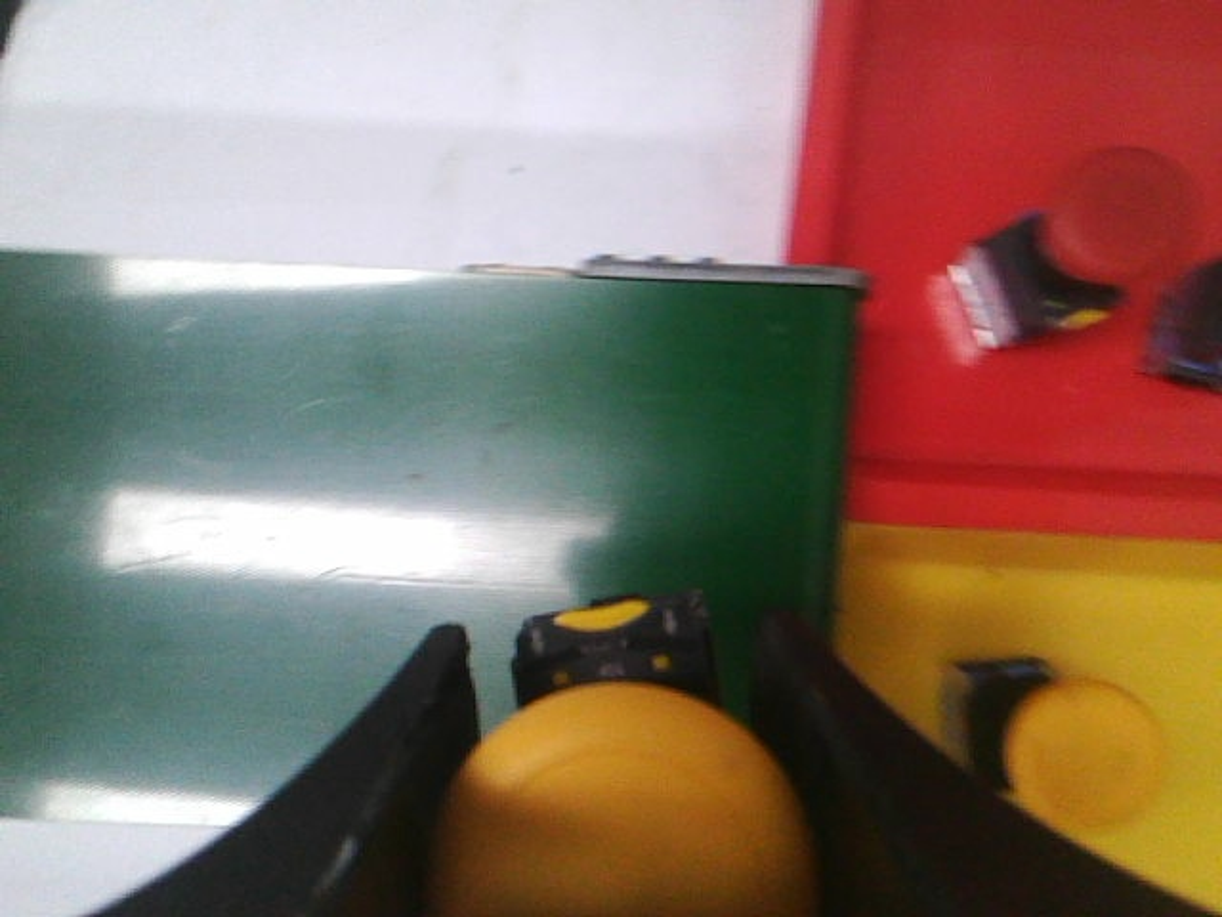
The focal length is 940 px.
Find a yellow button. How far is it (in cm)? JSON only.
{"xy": [1083, 753], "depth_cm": 23.2}
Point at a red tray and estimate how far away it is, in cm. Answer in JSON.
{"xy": [951, 106], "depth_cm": 33.3}
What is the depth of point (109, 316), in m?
0.258
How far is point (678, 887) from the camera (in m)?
0.086
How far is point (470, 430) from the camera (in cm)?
25.3
